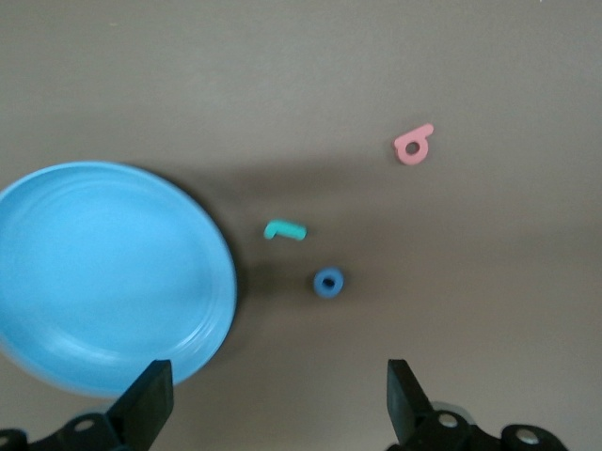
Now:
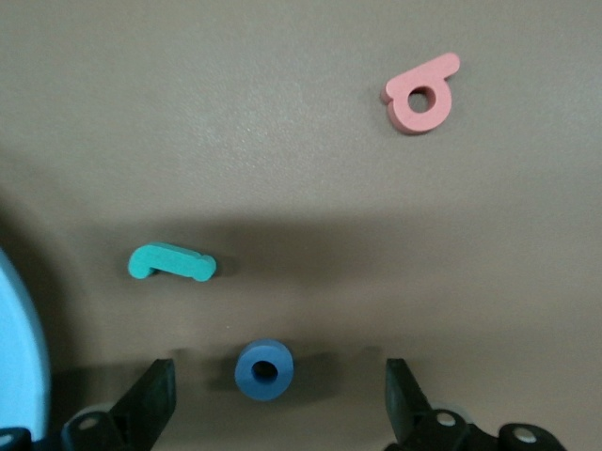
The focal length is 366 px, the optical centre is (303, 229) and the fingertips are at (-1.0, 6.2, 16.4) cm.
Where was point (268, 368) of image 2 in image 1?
[330, 282]
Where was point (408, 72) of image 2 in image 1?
[406, 134]
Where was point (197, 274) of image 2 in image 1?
[297, 237]
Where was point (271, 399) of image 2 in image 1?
[330, 298]
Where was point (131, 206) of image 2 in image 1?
[264, 201]
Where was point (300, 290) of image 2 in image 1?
[348, 243]
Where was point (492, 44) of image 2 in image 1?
[451, 117]
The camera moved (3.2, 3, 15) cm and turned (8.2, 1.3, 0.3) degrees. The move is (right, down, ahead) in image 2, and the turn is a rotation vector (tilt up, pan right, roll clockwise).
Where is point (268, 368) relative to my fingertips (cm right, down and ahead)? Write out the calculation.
Same point in image 1: (330, 282)
Lens distortion: small
With the camera's turn undone = (330, 282) rotated by (-8.2, -1.3, -0.3) degrees = (323, 337)
Shift in x = 323 − 268 = 55 px
Pixels from centre = 323 − 303 = 20 px
Depth = (focal length × move right − pixels from centre × move ahead) ÷ shift = (366 × 3.2 − 20 × 15) ÷ 55 = (1171.2 − 300) ÷ 55 = 871.2 ÷ 55 = 15.8 cm
Right of the camera = (x − centre x) × depth ÷ focal length = (268 − 303) × 15.8 ÷ 366 = -1.5 cm
Down from the camera = (y − centre y) × depth ÷ focal length = (368 − 229) × 15.8 ÷ 366 = 6.0 cm
From the fingertips = (right, down, depth) − fingertips = (-1.5, 6.0, 15.8) − (-1.0, 6.2, 16.4) = (-0.5, -0.2, -0.6) cm
Would the fingertips close on that exact spot? yes
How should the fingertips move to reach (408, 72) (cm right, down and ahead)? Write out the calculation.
Same point in image 1: (406, 134)
Lens distortion: small
With the camera's turn undone = (406, 134) rotated by (-8.2, -1.3, -0.3) degrees = (394, 188)
Shift in y = 188 − 72 = 116 px
Pixels from centre = 188 − 229 = -41 px
Depth = (focal length × move down − pixels from centre × move ahead) ÷ shift = (366 × 3 − (-41) × 15) ÷ 116 = (1098 − (-615)) ÷ 116 = 1713 ÷ 116 = 14.8 cm
Right of the camera = (x − centre x) × depth ÷ focal length = (408 − 303) × 14.8 ÷ 366 = 4.2 cm
Down from the camera = (y − centre y) × depth ÷ focal length = (72 − 229) × 14.8 ÷ 366 = -6.3 cm
From the fingertips = (right, down, depth) − fingertips = (4.2, -6.3, 14.8) − (-1.0, 6.2, 16.4) = (5.2, -12.5, -1.6) cm
Would the fingertips close on that exact spot? no
